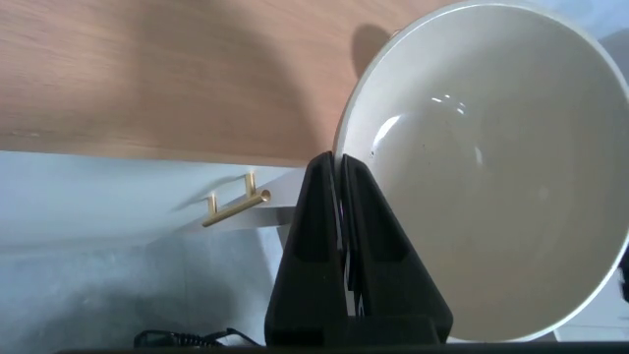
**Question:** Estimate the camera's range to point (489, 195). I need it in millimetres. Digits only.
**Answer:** 173

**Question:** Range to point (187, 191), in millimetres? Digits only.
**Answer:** 315

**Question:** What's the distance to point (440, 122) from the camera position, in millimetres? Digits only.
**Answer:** 171

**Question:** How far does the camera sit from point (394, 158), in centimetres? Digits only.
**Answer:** 16.9

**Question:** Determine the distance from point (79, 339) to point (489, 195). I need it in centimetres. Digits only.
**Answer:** 89.6

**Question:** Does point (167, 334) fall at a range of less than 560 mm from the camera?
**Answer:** No

